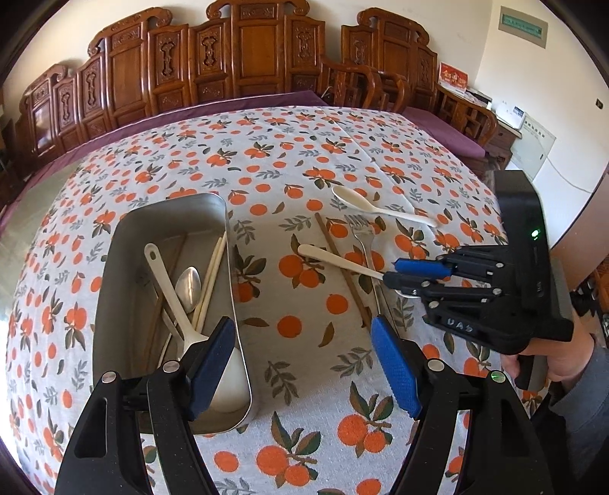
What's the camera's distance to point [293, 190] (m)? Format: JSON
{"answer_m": 0.311}

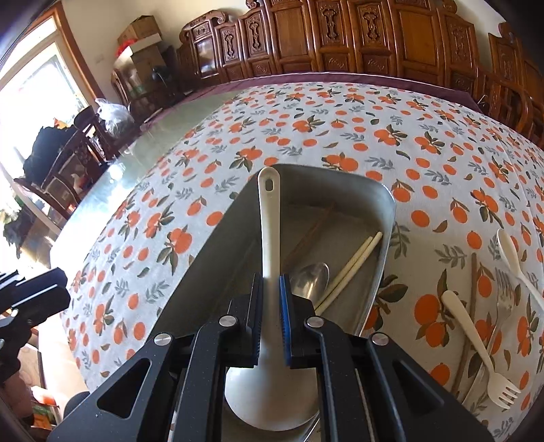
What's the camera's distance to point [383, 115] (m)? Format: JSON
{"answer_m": 0.294}

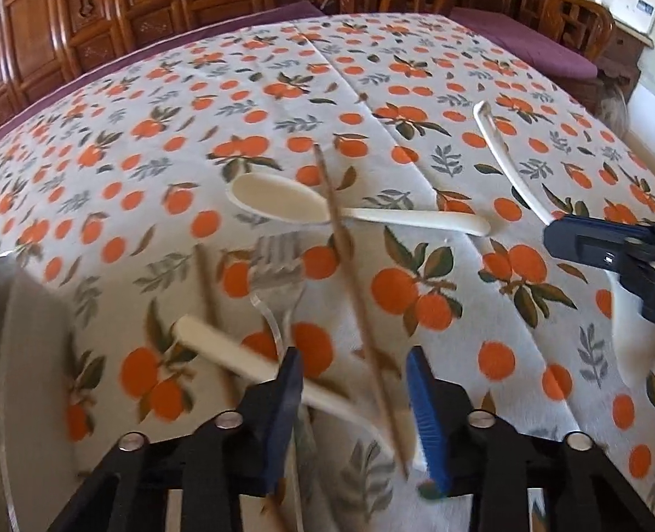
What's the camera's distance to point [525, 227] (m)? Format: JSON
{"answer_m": 0.193}

